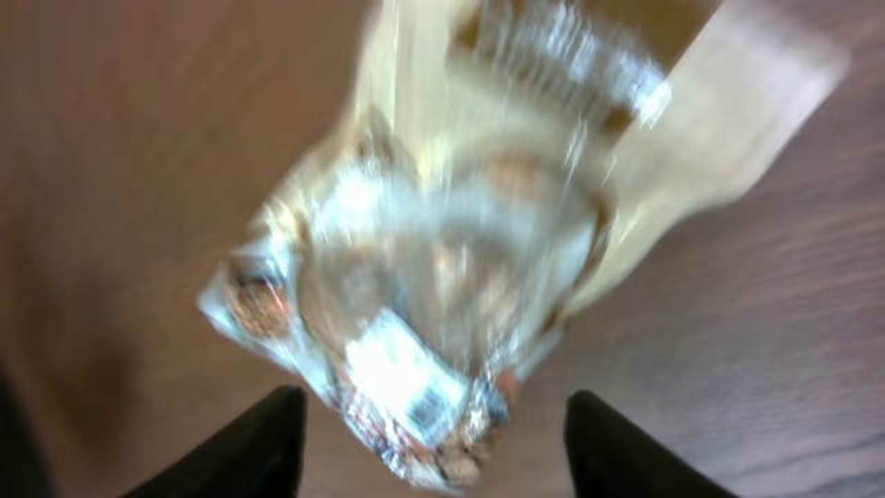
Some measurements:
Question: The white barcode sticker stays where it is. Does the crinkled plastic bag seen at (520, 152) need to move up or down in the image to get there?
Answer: down

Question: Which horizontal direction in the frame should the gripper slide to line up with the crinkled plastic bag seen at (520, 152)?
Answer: right

